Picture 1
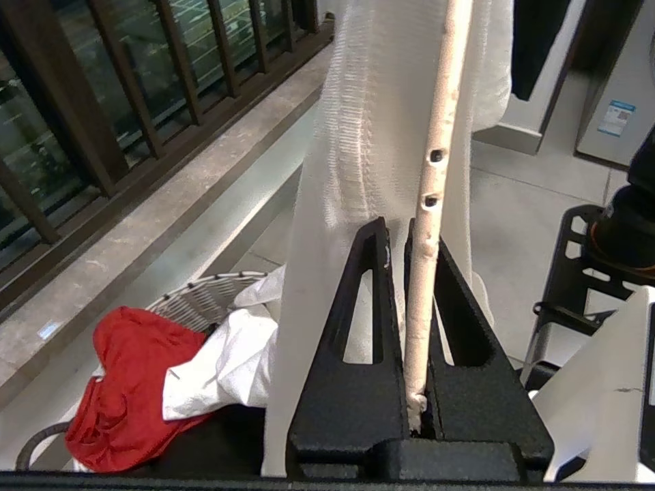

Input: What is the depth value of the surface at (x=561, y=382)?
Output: 344 mm
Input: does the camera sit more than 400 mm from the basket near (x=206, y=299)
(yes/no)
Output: Yes
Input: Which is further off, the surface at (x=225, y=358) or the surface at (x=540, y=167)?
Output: The surface at (x=540, y=167)
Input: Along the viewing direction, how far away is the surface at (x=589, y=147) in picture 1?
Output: 1444 mm
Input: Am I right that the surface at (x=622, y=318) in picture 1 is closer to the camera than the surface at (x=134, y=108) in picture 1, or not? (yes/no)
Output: Yes
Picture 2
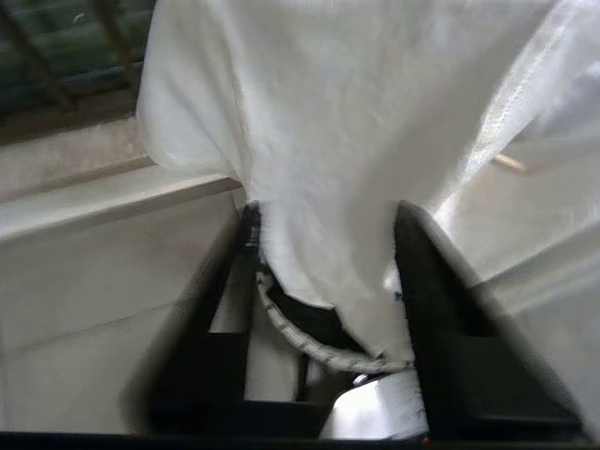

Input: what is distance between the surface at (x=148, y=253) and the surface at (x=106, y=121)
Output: 347 mm
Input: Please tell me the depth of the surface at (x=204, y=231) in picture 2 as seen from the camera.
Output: 1043 mm
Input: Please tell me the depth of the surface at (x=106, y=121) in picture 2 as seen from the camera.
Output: 799 mm
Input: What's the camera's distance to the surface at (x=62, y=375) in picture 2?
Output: 887 mm
